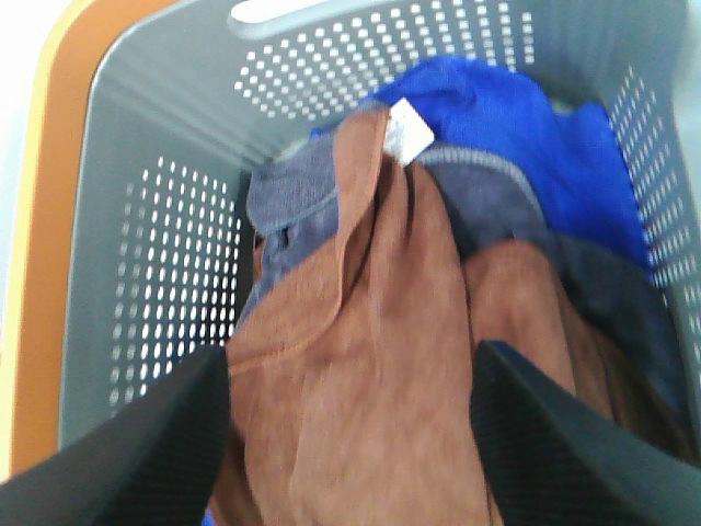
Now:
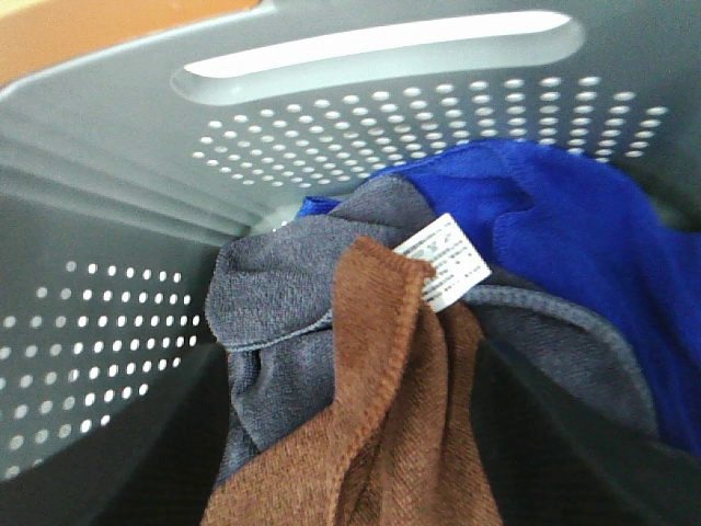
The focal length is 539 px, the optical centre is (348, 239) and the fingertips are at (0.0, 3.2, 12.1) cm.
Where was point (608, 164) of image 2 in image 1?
[515, 71]
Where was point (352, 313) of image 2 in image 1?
[346, 158]
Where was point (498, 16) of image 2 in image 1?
out of view
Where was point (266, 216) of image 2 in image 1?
[283, 150]
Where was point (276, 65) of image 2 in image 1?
[289, 11]
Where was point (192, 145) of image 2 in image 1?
[235, 75]
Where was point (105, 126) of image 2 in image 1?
[183, 58]
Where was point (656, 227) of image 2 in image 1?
[549, 111]
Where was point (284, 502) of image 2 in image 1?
[311, 289]
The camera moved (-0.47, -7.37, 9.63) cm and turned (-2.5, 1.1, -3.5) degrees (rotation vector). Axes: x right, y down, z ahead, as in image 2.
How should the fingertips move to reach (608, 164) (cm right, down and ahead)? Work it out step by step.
Match in image 1: (515, 71)
Lens distortion: small
Corrected for the turn = (515, 71) rotated by (2.5, -1.1, 3.5) degrees = (517, 56)
Disparity in y = 56 - 164 = -108 px
Pixels from centre = 56 - 239 = -183 px
Depth = (focal length · move down - pixels from centre · move ahead) / disparity = (539 · (-7.37) - (-183) · 9.63) / (-108) = (-3972.43 - (-1762.29)) / (-108) = -2210.14 / (-108) = 20.5 cm
Right of the camera = (x - centre x) · depth / focal length = (608 - 348) · 20.5 / 539 = 9.9 cm
Down from the camera = (y - centre y) · depth / focal length = (164 - 239) · 20.5 / 539 = -2.9 cm
From the fingertips = (right, down, depth) - fingertips = (9.9, -2.9, 20.5) - (0.0, 3.2, 12.1) = (9.9, -6.1, 8.4) cm
Between the fingers? no
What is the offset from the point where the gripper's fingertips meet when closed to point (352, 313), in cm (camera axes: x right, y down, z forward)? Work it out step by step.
Match in image 1: (346, 158)
Lens distortion: small
Corrected for the turn = (346, 158) rotated by (2.5, -1.1, 3.5) degrees = (341, 133)
Disparity in y = 133 - 313 = -180 px
Pixels from centre = 133 - 239 = -106 px
Depth = (focal length · move down - pixels from centre · move ahead) / disparity = (539 · (-7.37) - (-106) · 9.63) / (-180) = (-3972.43 - (-1020.78)) / (-180) = -2951.65 / (-180) = 16.4 cm
Right of the camera = (x - centre x) · depth / focal length = (352 - 348) · 16.4 / 539 = 0.1 cm
Down from the camera = (y - centre y) · depth / focal length = (313 - 239) · 16.4 / 539 = 2.3 cm
From the fingertips = (right, down, depth) - fingertips = (0.1, 2.3, 16.4) - (0.0, 3.2, 12.1) = (0.1, -0.9, 4.3) cm
Between the fingers? no
